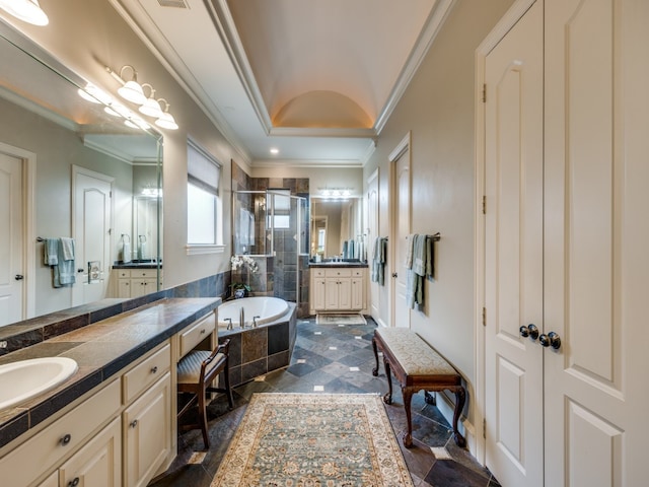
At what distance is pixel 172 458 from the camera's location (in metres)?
1.51

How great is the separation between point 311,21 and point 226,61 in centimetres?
103

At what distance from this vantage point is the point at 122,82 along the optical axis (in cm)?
166

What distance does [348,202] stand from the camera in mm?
4836

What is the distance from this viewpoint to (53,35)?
1249mm

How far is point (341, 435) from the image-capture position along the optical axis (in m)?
1.71

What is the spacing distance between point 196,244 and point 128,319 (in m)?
1.36

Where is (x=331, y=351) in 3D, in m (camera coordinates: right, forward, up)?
(0.08, 3.01, -1.28)

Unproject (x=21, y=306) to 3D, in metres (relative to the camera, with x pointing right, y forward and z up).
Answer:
(-1.33, 1.12, -0.28)

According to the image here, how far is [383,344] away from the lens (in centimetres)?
212

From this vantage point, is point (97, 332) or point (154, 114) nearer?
point (97, 332)

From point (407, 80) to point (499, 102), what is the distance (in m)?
1.40

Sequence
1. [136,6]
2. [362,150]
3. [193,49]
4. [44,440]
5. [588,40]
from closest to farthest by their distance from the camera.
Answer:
[44,440]
[588,40]
[136,6]
[193,49]
[362,150]

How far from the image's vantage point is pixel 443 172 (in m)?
1.86

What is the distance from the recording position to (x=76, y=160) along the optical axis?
4.48 feet

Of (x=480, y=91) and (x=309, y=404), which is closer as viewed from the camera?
(x=480, y=91)

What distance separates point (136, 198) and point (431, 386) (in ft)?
7.69

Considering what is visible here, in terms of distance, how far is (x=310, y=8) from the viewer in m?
2.36

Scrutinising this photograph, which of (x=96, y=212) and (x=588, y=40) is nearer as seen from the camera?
(x=588, y=40)

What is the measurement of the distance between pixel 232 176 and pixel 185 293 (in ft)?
6.41

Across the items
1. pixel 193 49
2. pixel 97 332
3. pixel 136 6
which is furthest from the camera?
pixel 193 49

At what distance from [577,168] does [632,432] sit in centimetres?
88

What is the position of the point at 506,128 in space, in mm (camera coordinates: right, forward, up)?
(924, 1290, 584)
